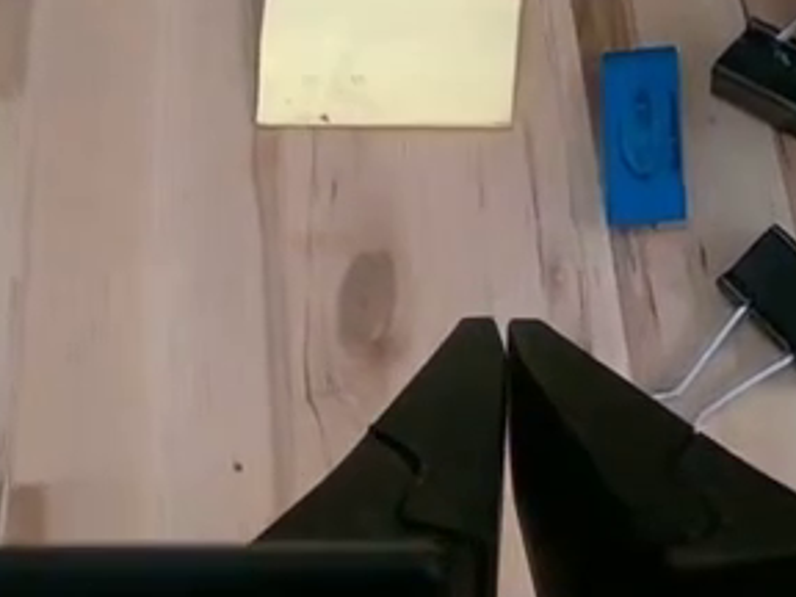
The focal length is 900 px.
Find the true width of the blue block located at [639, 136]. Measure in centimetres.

1.9

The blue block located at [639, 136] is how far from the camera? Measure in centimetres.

22.8

